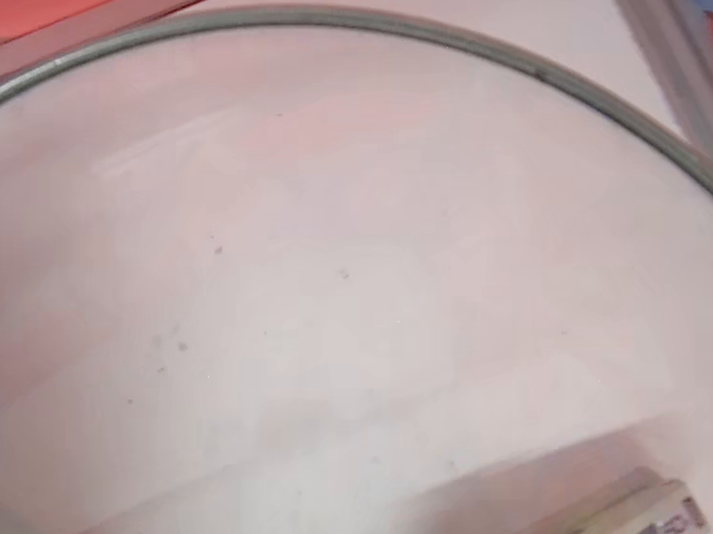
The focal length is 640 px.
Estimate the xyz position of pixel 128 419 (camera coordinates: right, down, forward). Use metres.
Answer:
(-0.124, 0.077, 0.328)

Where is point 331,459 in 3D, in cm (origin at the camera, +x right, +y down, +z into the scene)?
(-1.5, 9.6, 33.7)

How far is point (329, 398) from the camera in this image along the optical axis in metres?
0.345

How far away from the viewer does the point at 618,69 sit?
413mm

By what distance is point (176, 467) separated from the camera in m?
0.328

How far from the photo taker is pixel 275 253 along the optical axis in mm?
360

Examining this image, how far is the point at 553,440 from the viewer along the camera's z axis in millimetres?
348

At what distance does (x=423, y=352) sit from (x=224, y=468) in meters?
0.123

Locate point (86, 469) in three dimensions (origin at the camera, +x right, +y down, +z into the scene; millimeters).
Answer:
(-143, 100, 317)

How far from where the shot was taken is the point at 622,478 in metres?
0.345

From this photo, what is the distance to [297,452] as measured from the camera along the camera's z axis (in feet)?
1.104

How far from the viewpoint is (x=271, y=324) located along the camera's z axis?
352 millimetres

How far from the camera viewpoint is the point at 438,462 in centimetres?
34.0

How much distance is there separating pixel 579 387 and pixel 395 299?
0.106m
